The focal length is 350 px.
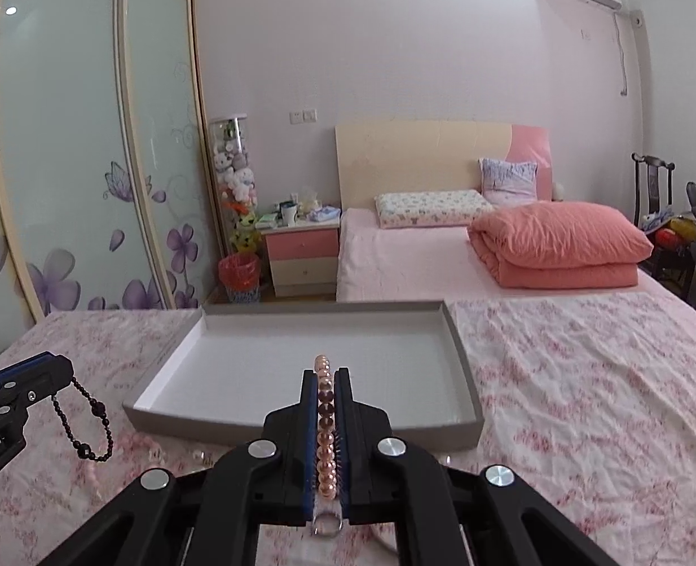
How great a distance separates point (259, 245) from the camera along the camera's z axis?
2204 mm

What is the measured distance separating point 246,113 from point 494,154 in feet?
5.520

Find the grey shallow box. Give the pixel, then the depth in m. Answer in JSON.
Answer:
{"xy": [192, 420], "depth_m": 0.259}

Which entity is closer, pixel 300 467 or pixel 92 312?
pixel 300 467

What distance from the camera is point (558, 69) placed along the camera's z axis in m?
1.858

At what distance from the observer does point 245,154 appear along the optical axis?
2.046 m

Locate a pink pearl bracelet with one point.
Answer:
(324, 428)

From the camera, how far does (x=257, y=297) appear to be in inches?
84.83

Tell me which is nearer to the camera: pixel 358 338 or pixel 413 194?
pixel 358 338

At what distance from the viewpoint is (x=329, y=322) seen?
444 mm

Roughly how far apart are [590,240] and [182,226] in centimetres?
201.8

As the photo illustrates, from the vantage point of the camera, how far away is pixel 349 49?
1912 mm

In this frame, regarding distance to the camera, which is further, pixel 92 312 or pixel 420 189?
pixel 420 189

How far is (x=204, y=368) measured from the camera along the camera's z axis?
1.237 feet

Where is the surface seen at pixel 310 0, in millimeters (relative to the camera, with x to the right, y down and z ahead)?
(-212, -1898, 1754)

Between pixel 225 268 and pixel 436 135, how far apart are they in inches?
62.27

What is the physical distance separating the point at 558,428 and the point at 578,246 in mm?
1044

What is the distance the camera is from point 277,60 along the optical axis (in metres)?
1.939

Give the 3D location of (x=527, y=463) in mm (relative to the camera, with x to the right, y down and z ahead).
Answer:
(149, 145, 230)
